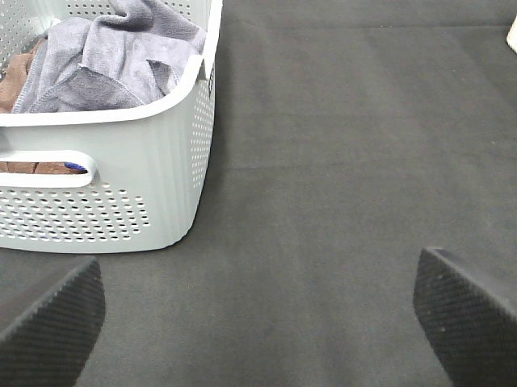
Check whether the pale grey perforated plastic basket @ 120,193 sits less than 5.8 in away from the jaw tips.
no
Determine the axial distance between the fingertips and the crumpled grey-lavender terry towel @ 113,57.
406 mm
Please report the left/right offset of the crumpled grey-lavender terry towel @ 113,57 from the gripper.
left: 168 mm
